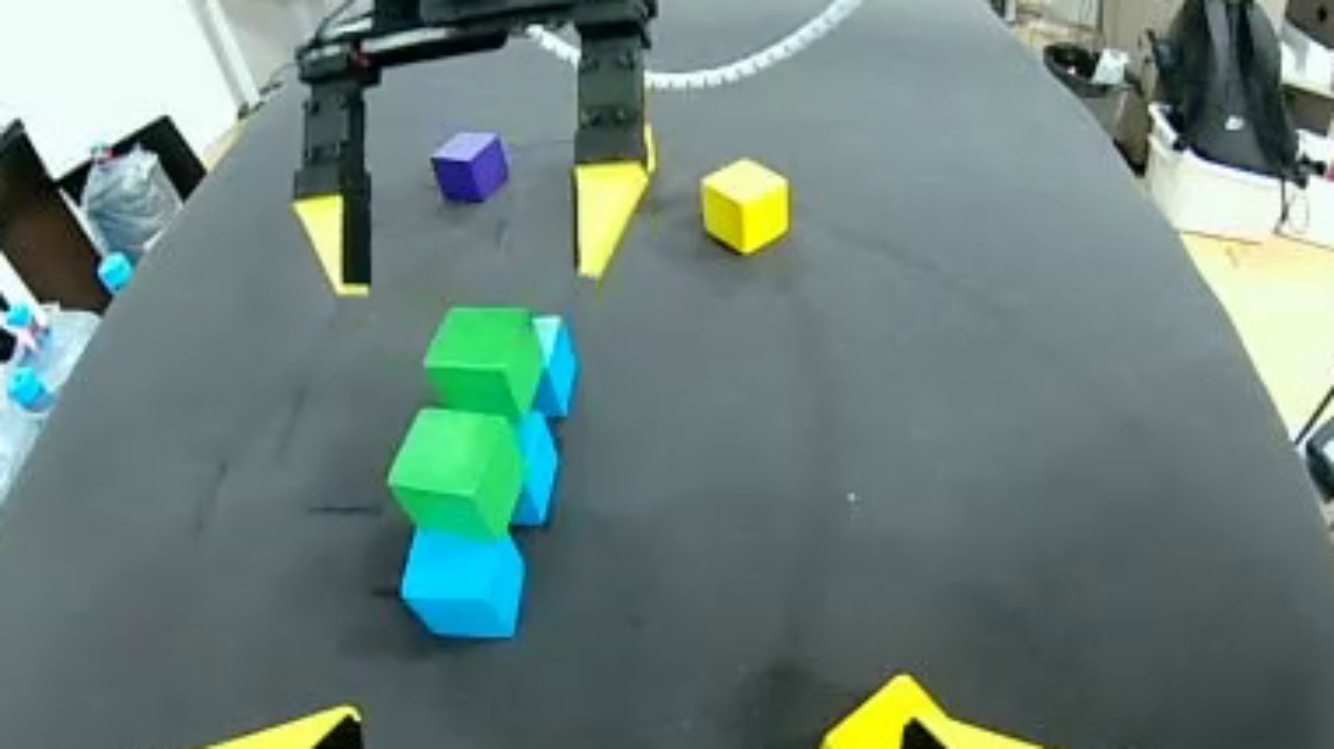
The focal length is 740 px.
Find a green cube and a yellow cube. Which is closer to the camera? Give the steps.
Green cube: at (460, 470), depth ~ 21.3 cm
Yellow cube: at (747, 201), depth ~ 32.1 cm
Depths: 21.3 < 32.1
Answer: green cube
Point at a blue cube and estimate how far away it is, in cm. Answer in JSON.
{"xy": [467, 579], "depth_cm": 22.3}
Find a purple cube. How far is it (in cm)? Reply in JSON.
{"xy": [474, 166], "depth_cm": 38.7}
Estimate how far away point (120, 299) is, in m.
0.43
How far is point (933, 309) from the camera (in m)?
0.31
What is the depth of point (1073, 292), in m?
0.30
